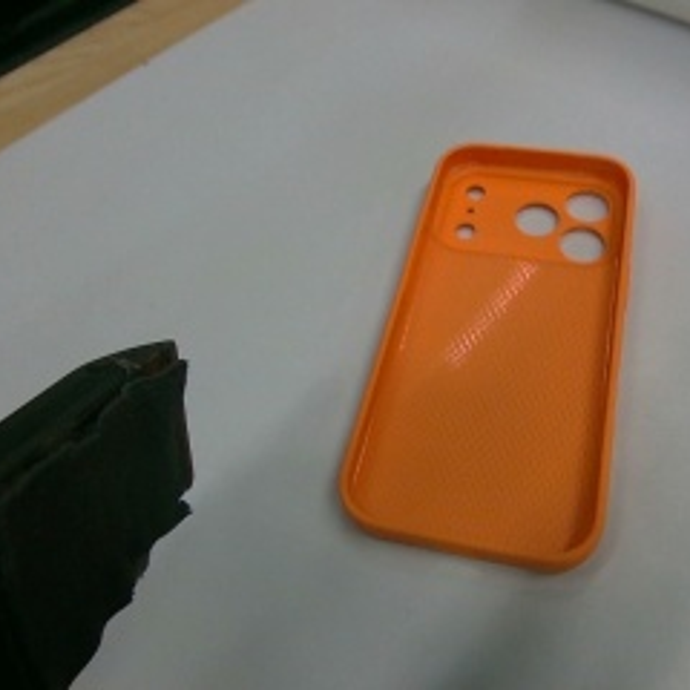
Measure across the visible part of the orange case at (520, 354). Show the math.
True size ≈ 7.5 cm
Edges: (387, 332), (617, 371)
Apparent size = √((617 - 387)² + (371 - 332)²) = 233 px
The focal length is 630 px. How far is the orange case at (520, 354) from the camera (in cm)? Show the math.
Depth = focal length · true size / apparent size = 630 · 7.5 / 233 = 20.3 cm
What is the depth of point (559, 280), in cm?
22.0
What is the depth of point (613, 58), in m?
0.29
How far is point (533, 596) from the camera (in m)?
0.17
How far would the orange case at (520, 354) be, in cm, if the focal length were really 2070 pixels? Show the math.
Depth = focal length · true size / apparent size = 2070 · 7.5 / 233 = 66.6 cm
